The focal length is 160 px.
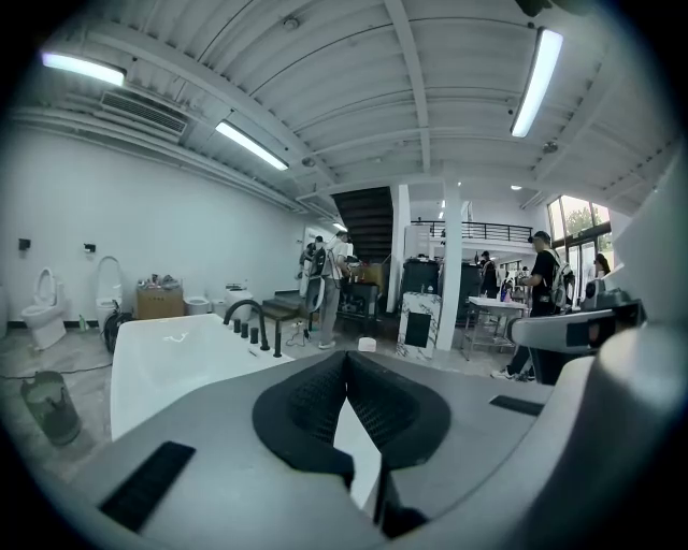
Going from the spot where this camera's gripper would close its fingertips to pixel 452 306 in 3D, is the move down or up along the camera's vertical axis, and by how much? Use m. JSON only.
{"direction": "down", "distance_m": 0.745}

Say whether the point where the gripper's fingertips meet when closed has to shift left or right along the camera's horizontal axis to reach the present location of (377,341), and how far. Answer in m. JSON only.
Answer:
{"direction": "right", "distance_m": 0.682}

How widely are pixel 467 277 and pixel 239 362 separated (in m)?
4.500

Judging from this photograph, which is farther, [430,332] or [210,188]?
[210,188]

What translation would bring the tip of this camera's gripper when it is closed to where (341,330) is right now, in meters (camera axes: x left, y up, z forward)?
(0.170, -1.515, 3.923)

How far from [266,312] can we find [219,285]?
59.88 inches

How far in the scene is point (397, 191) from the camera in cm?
427.8

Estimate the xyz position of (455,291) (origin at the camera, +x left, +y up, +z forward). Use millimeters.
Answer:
(-2290, -476, 3096)

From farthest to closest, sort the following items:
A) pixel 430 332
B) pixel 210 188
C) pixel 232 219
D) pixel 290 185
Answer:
pixel 290 185 > pixel 232 219 > pixel 210 188 > pixel 430 332

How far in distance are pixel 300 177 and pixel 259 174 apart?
1.286m

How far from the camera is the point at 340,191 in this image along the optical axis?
4.843 m

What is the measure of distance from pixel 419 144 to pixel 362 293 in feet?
11.367

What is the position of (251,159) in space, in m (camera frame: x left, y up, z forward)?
(2.577, 2.940, 3.490)

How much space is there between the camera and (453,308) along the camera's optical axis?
3.082 meters

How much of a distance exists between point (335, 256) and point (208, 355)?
8.423ft

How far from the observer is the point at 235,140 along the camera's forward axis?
2166 millimetres

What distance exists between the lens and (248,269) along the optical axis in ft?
15.350

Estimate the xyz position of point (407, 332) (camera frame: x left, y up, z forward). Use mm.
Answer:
(-1135, -1191, 2857)

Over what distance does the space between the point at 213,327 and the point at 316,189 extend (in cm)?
500.6

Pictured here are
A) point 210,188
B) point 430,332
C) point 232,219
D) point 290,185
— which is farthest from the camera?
point 290,185

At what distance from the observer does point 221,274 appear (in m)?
3.875

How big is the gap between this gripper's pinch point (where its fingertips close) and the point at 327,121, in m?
3.776

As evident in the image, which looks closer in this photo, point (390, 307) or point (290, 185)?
point (390, 307)

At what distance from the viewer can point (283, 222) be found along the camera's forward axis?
19.219 ft

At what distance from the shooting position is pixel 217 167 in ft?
9.348

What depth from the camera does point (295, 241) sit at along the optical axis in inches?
258.10

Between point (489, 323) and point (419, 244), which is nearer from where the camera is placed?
point (489, 323)
